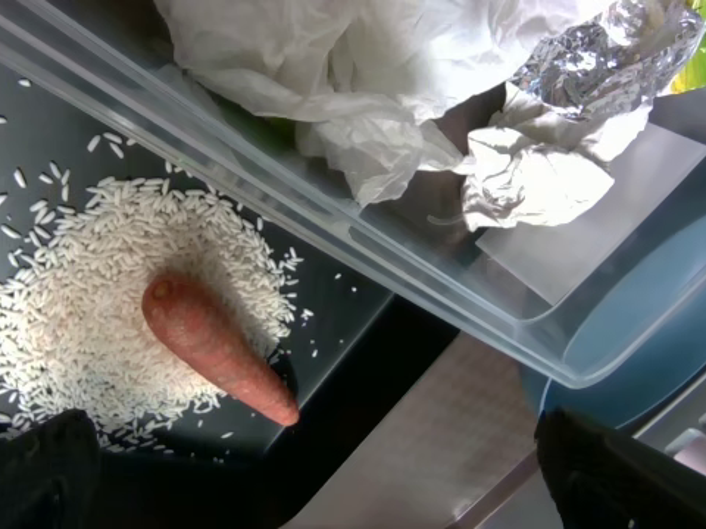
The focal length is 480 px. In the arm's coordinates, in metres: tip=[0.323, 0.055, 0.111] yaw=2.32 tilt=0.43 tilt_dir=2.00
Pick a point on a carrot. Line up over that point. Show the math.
Carrot: pixel (190, 324)
Going straight down, the gripper lands at: (191, 194)
Gap right in the picture ~ -0.011 m
Gap up in the picture ~ -0.039 m
Picture right, in the arm's axes = (cos(yaw), sin(yaw)) = (cos(2.32), sin(2.32)) = (-0.681, 0.732)
Picture up, in the arm's axes = (-sin(yaw), cos(yaw)) = (-0.732, -0.681)
Move = gap right * picture right + gap up * picture up = -0.011 * (-0.681, 0.732) + (-0.039) * (-0.732, -0.681) = (0.036, 0.019) m
New position = tip + move = (0.323, 0.055) + (0.036, 0.019) = (0.359, 0.074) m
Distance to move = sqrt(0.036**2 + 0.019**2) = 0.041 m
Lined up to begin with (within 0.02 m)? 0.041 >= 0.02, so no
